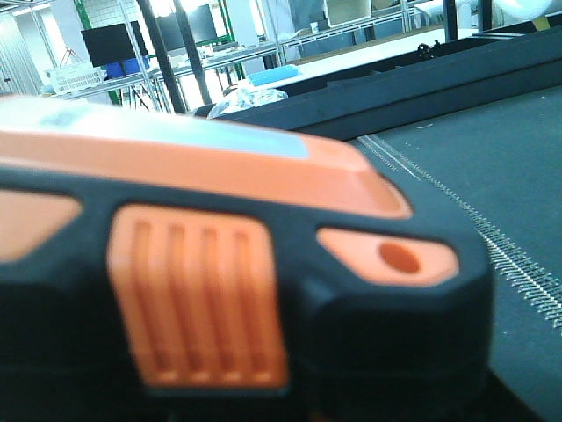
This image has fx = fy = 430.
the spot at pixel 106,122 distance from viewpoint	3 in
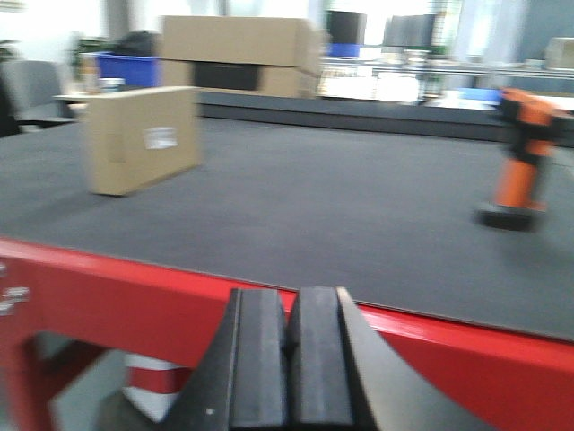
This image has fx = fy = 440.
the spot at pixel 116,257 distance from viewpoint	19 in
